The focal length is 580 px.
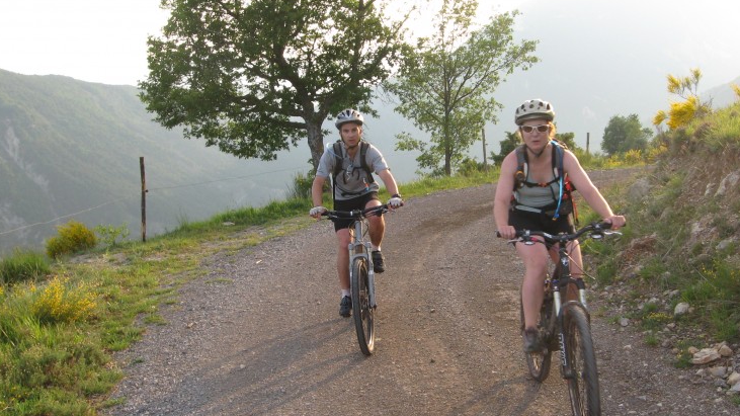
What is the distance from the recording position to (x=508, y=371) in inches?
205

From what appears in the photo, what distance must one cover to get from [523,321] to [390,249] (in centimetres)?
609

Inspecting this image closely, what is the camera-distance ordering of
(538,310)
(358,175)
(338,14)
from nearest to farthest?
(538,310) → (358,175) → (338,14)

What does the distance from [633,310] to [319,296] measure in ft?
13.5

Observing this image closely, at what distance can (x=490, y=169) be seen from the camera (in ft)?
84.7

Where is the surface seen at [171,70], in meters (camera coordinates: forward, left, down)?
(21.46, 7.24, -5.03)

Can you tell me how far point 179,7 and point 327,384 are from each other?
19288 millimetres

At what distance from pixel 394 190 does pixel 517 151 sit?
2.05 m

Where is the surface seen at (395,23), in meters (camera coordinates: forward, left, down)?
(23.92, -1.04, -7.55)

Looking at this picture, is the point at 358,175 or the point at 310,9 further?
the point at 310,9

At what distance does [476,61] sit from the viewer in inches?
1256

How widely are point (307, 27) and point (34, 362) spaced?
722 inches

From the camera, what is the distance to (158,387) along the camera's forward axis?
18.6 ft

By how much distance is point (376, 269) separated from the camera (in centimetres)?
663

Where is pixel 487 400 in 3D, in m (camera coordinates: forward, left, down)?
(4.72, -0.95, 1.56)

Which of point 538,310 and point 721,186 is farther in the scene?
point 721,186

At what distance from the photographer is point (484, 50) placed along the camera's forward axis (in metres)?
31.7

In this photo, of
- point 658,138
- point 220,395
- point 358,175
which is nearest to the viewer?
point 220,395

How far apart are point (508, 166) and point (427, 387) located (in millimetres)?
2058

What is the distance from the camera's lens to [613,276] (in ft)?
23.8

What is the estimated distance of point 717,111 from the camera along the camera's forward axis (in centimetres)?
979

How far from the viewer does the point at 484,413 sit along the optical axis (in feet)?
14.8
